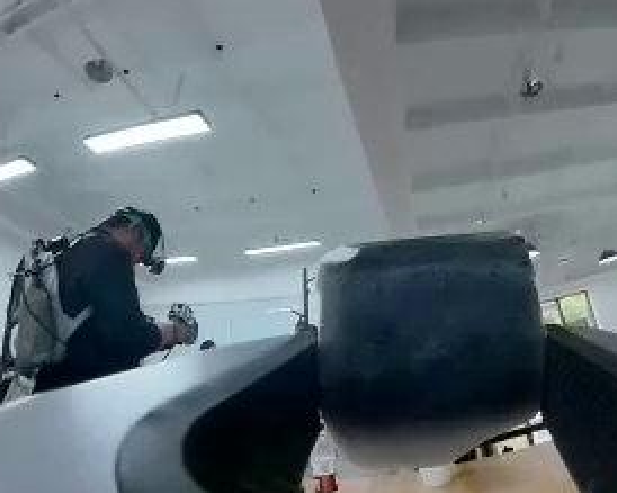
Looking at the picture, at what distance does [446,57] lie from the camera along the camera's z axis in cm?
277.6

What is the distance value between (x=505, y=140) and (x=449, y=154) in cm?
82.9

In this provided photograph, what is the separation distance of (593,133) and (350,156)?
372.4cm

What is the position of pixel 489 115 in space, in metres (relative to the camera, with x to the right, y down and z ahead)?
(2.068, -1.512, 3.371)

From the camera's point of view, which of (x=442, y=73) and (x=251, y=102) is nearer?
(x=442, y=73)

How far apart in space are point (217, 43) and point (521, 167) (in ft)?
15.039

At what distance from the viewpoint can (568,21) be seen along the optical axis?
198.9 centimetres

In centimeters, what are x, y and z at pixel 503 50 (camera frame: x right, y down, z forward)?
(182.8, -192.4, 258.1)

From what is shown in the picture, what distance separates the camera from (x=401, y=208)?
99.02 inches

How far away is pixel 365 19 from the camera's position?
969mm

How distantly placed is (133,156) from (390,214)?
368.2 cm

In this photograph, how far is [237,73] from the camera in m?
3.166

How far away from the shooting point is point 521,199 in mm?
5515

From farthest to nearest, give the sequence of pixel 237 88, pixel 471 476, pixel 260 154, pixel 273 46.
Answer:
pixel 260 154
pixel 237 88
pixel 273 46
pixel 471 476

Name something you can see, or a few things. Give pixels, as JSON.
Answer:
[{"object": "person", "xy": [100, 305]}]

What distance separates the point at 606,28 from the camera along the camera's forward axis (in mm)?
1881

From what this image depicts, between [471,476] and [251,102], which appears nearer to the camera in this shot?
[471,476]

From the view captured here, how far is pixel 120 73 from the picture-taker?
3122 millimetres
